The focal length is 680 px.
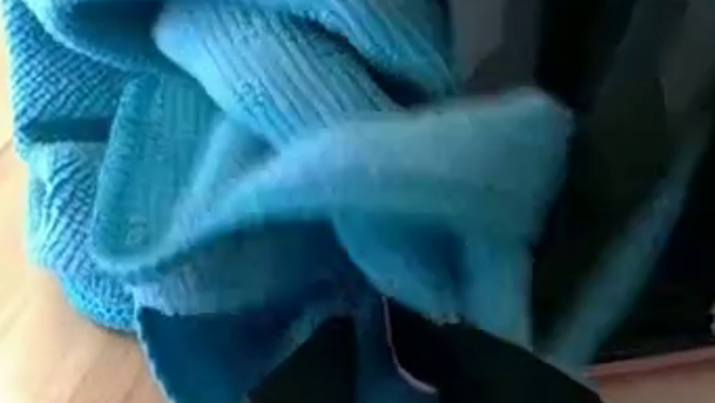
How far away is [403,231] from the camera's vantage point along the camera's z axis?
0.10 metres

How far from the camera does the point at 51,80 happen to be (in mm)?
128

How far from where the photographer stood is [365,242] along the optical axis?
4.06 inches

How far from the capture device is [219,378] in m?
0.11

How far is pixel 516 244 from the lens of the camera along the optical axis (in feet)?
0.35

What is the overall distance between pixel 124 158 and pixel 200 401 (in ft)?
0.15

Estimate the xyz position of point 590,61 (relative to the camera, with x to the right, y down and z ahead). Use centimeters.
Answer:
(3.7, -2.2, 11.1)

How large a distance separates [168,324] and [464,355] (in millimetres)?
52

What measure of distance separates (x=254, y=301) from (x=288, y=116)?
1.32 inches

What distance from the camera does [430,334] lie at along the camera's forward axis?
0.350 ft

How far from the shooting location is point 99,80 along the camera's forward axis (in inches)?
5.07

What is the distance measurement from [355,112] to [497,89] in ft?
0.07

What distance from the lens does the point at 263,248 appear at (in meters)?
0.11

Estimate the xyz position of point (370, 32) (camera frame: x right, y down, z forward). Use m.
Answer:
(0.002, -0.025, 0.101)

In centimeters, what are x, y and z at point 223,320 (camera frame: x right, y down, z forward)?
(-2.3, 2.0, 11.5)

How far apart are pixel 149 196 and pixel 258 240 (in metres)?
0.02

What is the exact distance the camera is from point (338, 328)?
0.313 feet

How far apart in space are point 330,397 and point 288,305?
42mm
